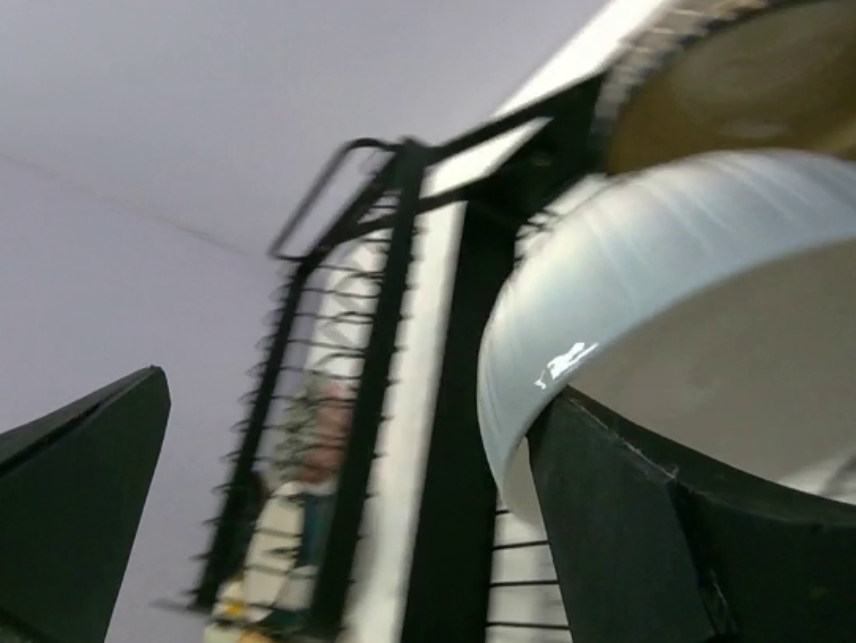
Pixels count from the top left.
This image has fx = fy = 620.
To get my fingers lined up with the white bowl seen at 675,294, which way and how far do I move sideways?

6 cm to the right

